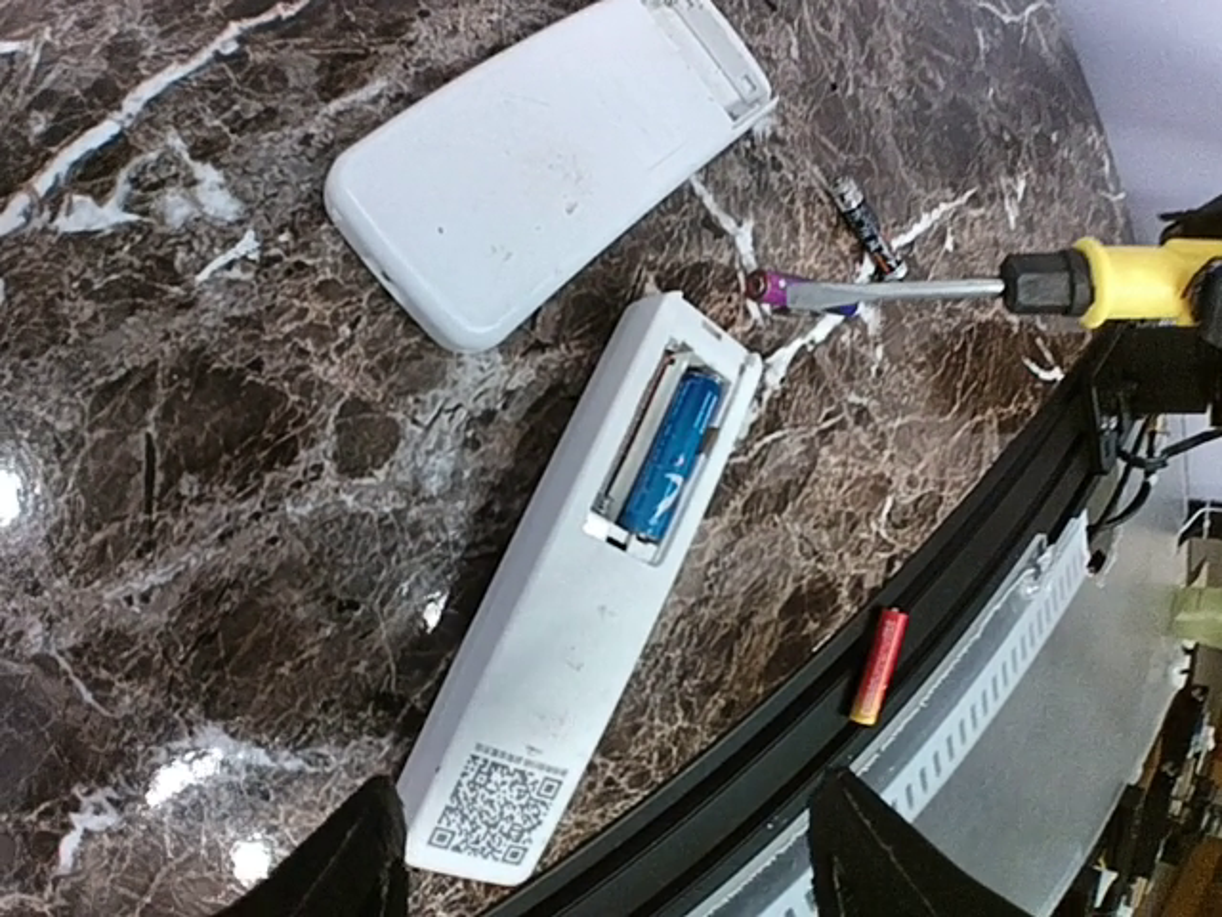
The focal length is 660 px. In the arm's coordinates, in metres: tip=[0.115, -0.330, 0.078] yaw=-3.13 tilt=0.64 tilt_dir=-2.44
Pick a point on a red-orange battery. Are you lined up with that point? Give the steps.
Red-orange battery: pixel (892, 621)
Spot straight below the gripper: (501, 710)
Gap right in the picture ≈ 0.154 m
Gap up in the picture ≈ -0.011 m, ignoring height (the point only appears above the landing spot because of the viewpoint)
Picture right, in the arm's axes = (cos(yaw), sin(yaw)) = (cos(-3.13), sin(-3.13)) = (-1.000, -0.012)
Picture up, in the arm's axes = (-sin(yaw), cos(yaw)) = (0.012, -1.000)
Move = gap right × picture right + gap up × picture up = 0.154 × (-1.000, -0.012) + (-0.011) × (0.012, -1.000) = (-0.154, 0.009) m
Goal = tip + move = (0.115, -0.330) + (-0.154, 0.009) = (-0.039, -0.321) m
Distance to move = √((-0.154)² + 0.009²) = 0.154 m
Lined up (within 0.02 m)? 0.154 ≥ 0.02, so no
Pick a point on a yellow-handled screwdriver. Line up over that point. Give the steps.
Yellow-handled screwdriver: pixel (1093, 281)
Spot straight below the gripper: (501, 710)
Gap right in the picture ≈ 0.095 m
Gap up in the picture ≈ 0.088 m
Picture right, in the arm's axes = (cos(yaw), sin(yaw)) = (cos(-3.13), sin(-3.13)) = (-1.000, -0.012)
Picture up, in the arm's axes = (-sin(yaw), cos(yaw)) = (0.012, -1.000)
Move = gap right × picture right + gap up × picture up = 0.095 × (-1.000, -0.012) + 0.088 × (0.012, -1.000) = (-0.094, -0.089) m
Goal = tip + move = (0.115, -0.330) + (-0.094, -0.089) = (0.021, -0.419) m
Distance to move = √((-0.094)² + (-0.089)²) = 0.129 m
Lined up before the move (within 0.02 m)? 0.129 ≥ 0.02, so no
